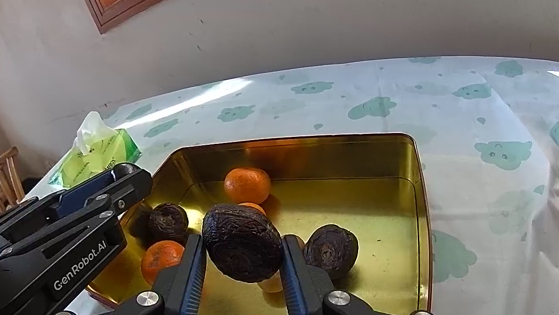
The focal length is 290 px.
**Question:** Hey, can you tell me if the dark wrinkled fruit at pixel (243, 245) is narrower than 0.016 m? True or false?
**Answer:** False

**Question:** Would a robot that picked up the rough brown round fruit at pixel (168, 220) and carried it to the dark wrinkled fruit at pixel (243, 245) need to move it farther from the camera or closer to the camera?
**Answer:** Closer

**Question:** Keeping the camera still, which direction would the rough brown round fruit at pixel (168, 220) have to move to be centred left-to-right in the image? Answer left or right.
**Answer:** Right

